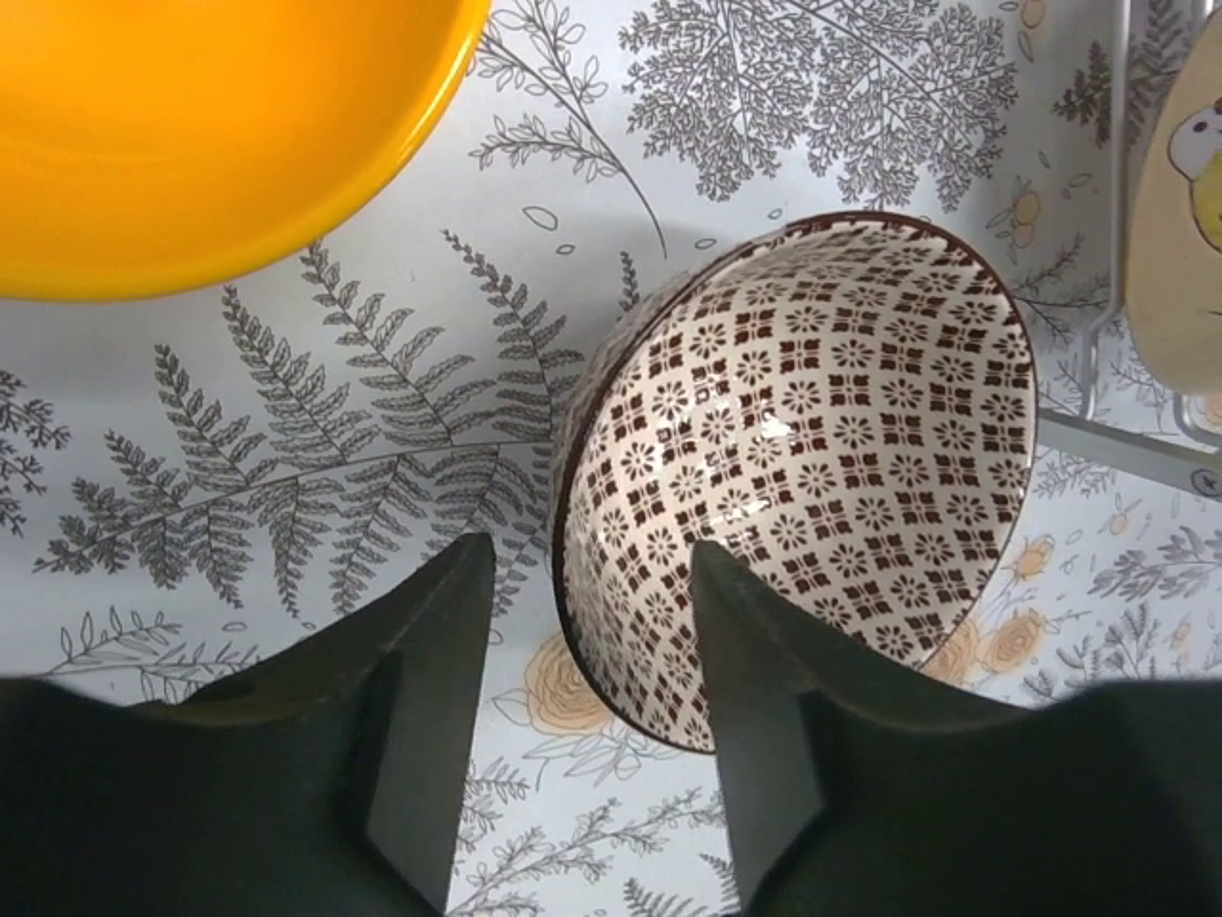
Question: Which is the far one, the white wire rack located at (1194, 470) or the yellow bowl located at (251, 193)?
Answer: white wire rack

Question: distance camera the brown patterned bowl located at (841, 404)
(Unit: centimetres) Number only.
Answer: 19.5

